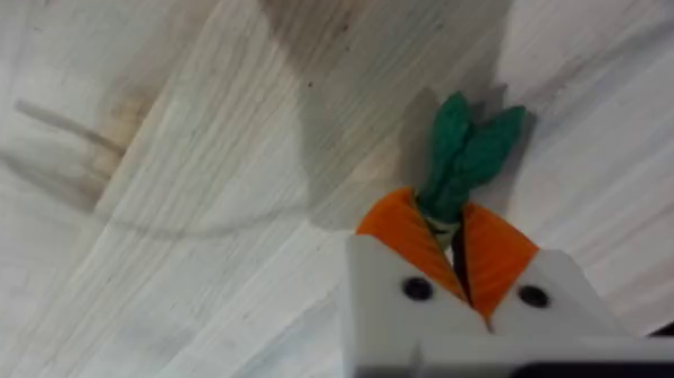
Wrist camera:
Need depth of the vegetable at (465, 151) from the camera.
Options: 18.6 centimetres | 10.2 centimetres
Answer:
18.6 centimetres
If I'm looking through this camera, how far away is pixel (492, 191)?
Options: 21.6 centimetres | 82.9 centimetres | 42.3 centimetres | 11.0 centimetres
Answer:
21.6 centimetres
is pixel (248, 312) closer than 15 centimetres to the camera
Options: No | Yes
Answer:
No
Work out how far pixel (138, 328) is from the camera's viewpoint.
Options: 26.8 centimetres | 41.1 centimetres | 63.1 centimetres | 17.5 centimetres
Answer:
26.8 centimetres
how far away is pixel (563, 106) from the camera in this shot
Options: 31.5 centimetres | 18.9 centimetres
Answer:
18.9 centimetres
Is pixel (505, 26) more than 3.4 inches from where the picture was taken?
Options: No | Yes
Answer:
Yes
